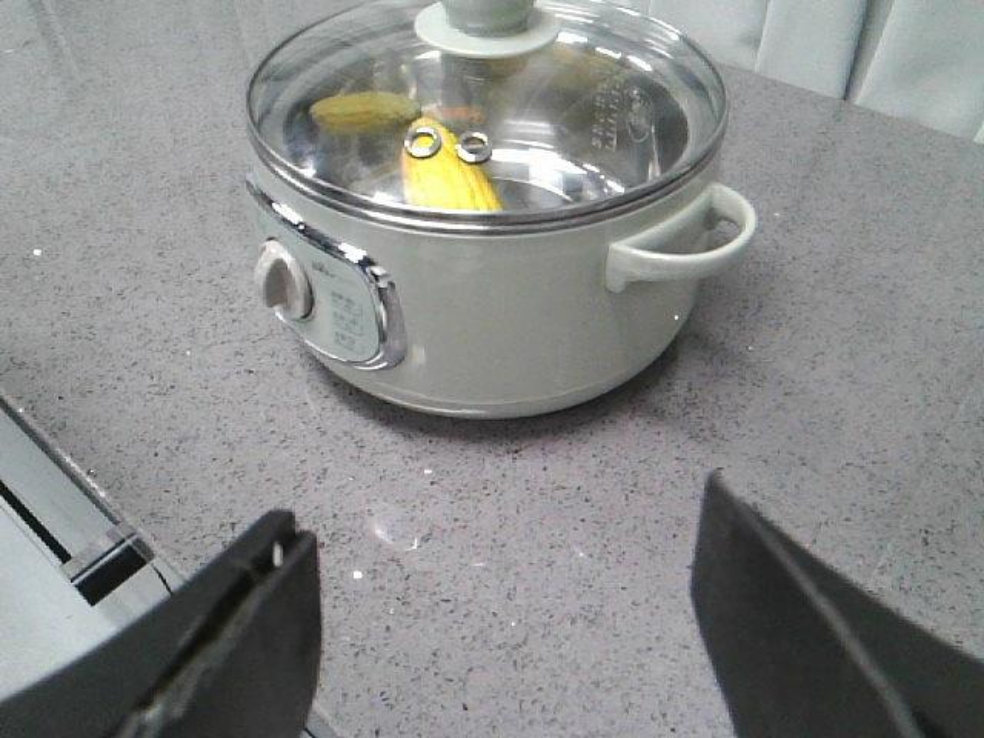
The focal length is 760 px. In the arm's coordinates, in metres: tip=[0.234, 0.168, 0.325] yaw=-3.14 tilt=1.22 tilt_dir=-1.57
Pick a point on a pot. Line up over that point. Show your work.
Pot: at (463, 265)
Going straight down, the gripper lands: below the image
Gap right in the image ~ -0.015 m
Gap up in the image ~ 0.191 m
Image right, in the arm's axes = (cos(yaw), sin(yaw)) = (cos(-3.14), sin(-3.14)) = (-1.000, -0.002)
Image up, in the arm's axes = (-sin(yaw), cos(yaw)) = (0.002, -1.000)
Move = gap right * image right + gap up * image up = -0.015 * (-1.000, -0.002) + 0.191 * (0.002, -1.000) = (0.015, -0.191) m
New position = tip + move = (0.234, 0.168) + (0.015, -0.191) = (0.249, -0.023) m
Distance to move = sqrt(0.015**2 + (-0.191)**2) = 0.192 m
Lined up already (within 0.02 m)? 0.192 >= 0.02, so no
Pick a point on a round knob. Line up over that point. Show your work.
Round knob: at (279, 275)
Going straight down, the gripper lands: below the image
Gap right in the image ~ -0.103 m
Gap up in the image ~ 0.221 m
Image right, in the arm's axes = (cos(yaw), sin(yaw)) = (cos(-3.14), sin(-3.14)) = (-1.000, -0.002)
Image up, in the arm's axes = (-sin(yaw), cos(yaw)) = (0.002, -1.000)
Move = gap right * image right + gap up * image up = -0.103 * (-1.000, -0.002) + 0.221 * (0.002, -1.000) = (0.103, -0.221) m
New position = tip + move = (0.234, 0.168) + (0.103, -0.221) = (0.337, -0.053) m
Distance to move = sqrt(0.103**2 + (-0.221)**2) = 0.244 m
Lined up already (within 0.02 m)? 0.244 >= 0.02, so no
